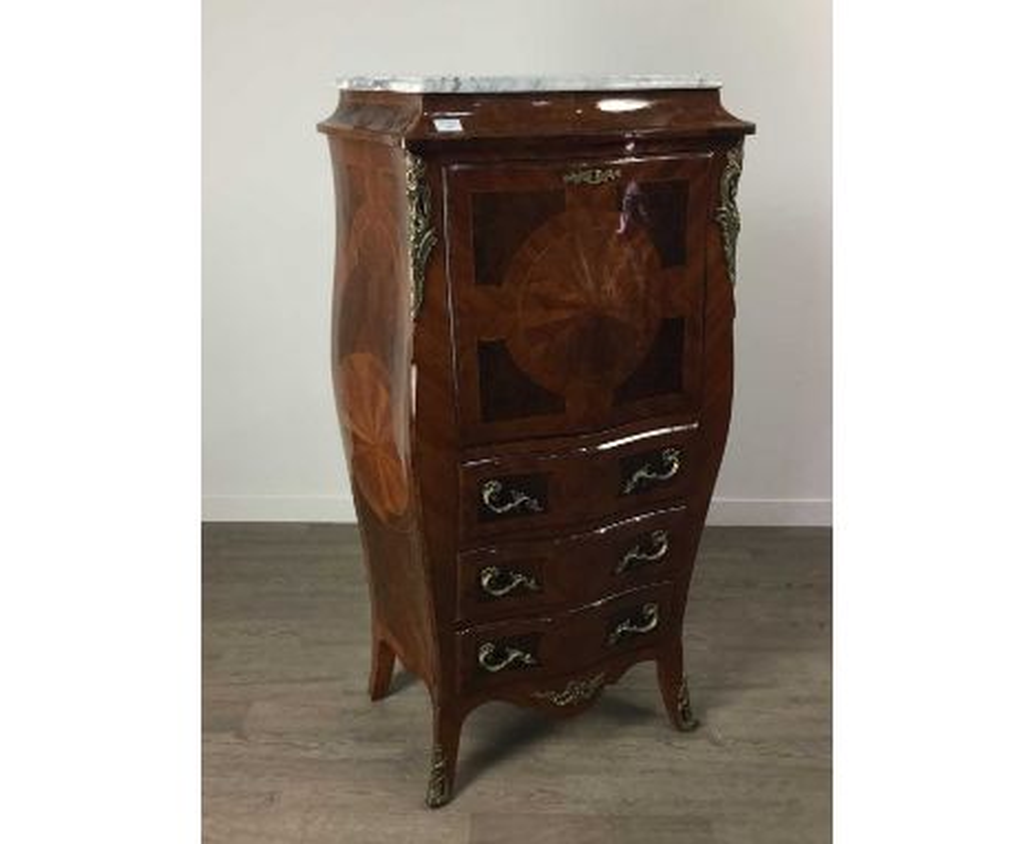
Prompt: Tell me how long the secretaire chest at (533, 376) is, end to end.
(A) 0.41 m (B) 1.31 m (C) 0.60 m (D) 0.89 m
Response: (B)

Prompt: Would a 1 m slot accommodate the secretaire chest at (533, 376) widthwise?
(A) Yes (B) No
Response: (A)

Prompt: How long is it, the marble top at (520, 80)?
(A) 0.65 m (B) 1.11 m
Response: (A)

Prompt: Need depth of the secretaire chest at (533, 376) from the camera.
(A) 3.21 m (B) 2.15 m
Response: (A)

